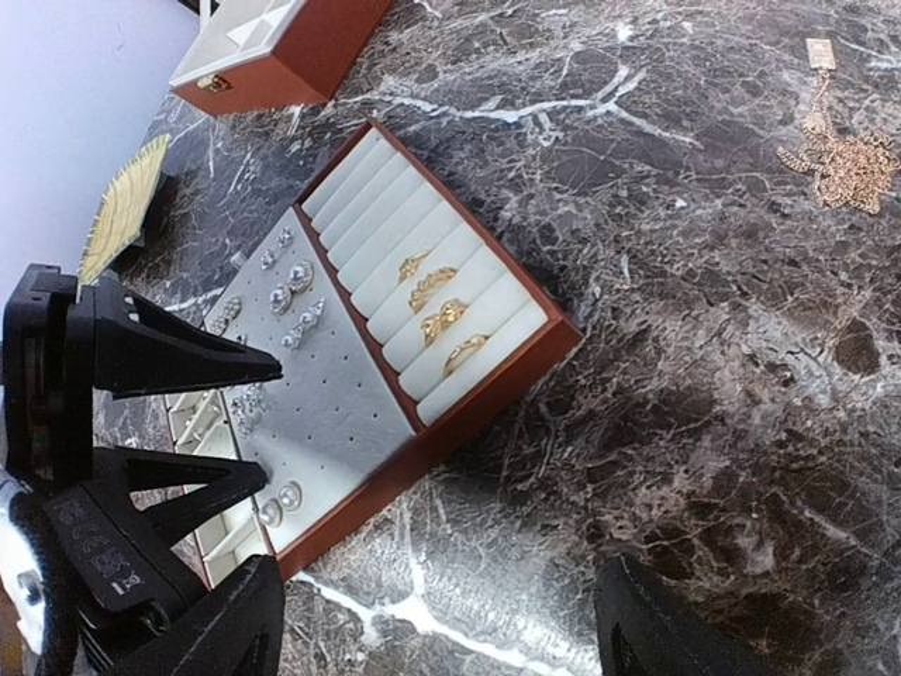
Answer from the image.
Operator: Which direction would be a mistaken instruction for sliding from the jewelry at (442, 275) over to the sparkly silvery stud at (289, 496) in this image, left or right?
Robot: right
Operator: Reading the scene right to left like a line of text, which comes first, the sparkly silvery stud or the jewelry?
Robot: the jewelry
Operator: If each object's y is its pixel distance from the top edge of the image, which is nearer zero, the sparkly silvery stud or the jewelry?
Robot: the jewelry
